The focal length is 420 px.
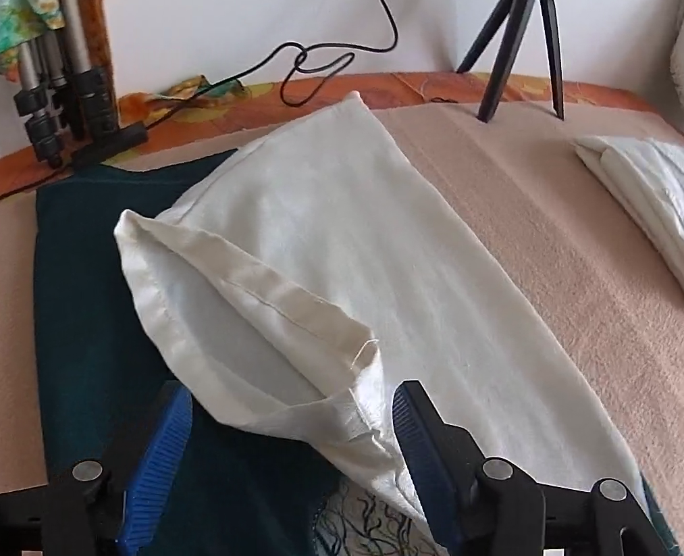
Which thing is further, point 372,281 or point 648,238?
point 648,238

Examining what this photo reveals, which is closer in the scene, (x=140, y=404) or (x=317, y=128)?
(x=140, y=404)

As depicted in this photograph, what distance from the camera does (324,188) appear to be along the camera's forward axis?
25.3 cm

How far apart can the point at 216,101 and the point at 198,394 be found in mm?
285

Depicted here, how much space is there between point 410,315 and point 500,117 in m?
0.278

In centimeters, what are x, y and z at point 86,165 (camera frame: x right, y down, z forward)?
(-20.3, -9.2, 28.0)

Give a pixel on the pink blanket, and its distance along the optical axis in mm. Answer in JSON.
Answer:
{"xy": [639, 340], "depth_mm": 214}

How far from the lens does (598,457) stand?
0.161 m

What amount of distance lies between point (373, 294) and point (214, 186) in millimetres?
117

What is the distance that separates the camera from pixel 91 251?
0.702ft

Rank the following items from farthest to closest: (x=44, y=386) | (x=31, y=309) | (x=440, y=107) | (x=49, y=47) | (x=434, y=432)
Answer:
(x=440, y=107)
(x=49, y=47)
(x=31, y=309)
(x=44, y=386)
(x=434, y=432)

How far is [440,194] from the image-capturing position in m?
0.266

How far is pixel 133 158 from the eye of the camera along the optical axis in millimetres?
291

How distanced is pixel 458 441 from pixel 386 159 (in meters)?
0.226

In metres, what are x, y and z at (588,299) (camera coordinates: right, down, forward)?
(0.158, 0.013, 0.232)

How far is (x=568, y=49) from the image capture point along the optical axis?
0.489m

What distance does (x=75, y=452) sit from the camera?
0.462 feet

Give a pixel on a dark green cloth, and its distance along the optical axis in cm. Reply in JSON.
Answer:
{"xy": [85, 306], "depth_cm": 19.0}

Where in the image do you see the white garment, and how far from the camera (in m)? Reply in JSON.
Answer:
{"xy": [369, 265], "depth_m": 0.228}

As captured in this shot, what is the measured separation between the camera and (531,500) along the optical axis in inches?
2.60
